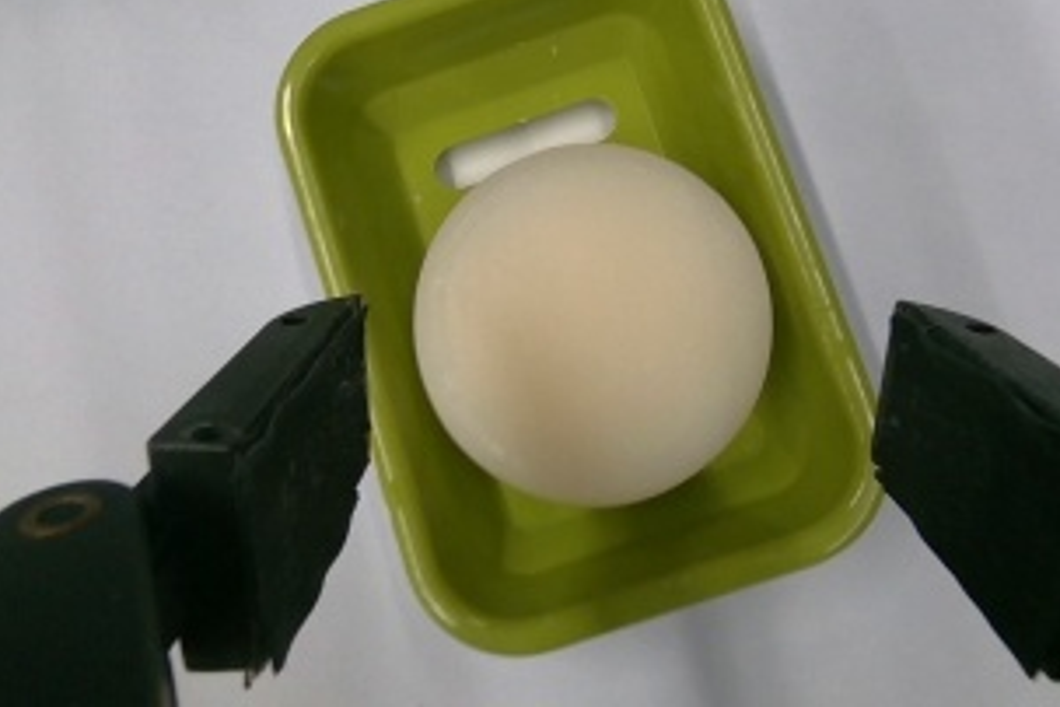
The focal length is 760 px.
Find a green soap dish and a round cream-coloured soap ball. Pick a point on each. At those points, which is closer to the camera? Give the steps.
Green soap dish: pixel (589, 19), depth ≈ 16.7 cm
Round cream-coloured soap ball: pixel (592, 292), depth ≈ 13.1 cm
Compare the depths: 13.1 < 16.7
Closer to the camera: round cream-coloured soap ball
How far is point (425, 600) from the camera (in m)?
0.141
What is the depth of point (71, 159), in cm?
19.6
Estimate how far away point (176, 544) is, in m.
0.065
